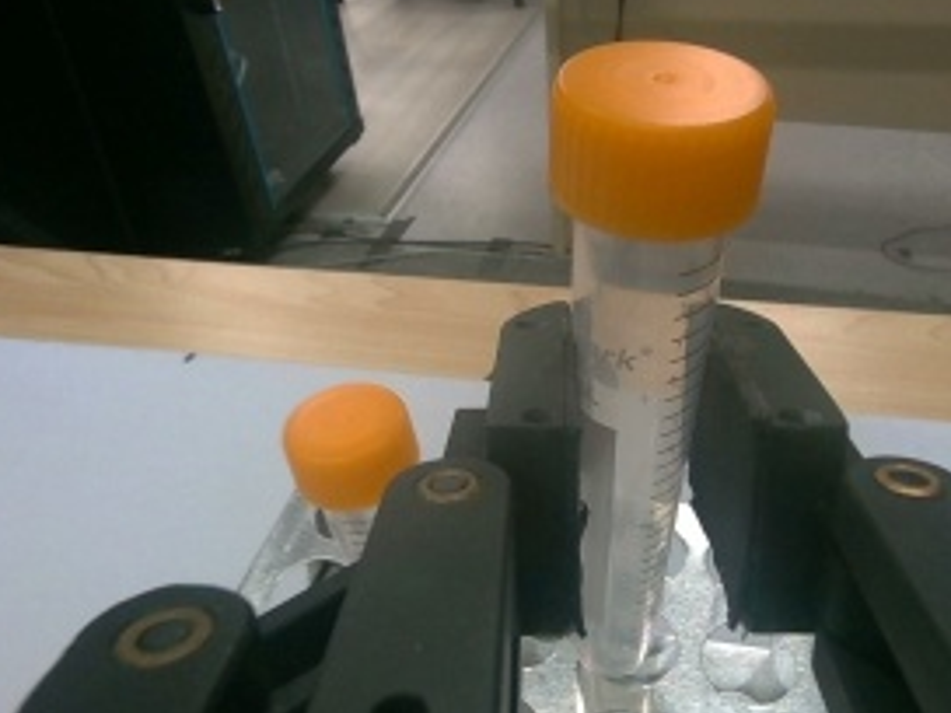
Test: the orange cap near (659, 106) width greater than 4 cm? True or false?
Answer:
False
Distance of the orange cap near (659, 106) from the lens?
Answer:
5.9 cm
